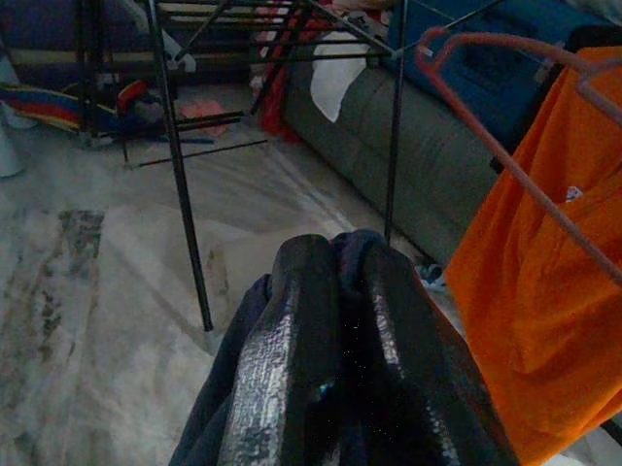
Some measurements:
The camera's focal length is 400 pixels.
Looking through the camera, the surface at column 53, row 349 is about 29 inches away.
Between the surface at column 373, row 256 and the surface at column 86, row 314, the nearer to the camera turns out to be the surface at column 373, row 256.
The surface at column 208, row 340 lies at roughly 32 inches from the camera.
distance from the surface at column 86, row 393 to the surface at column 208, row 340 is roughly 9 inches
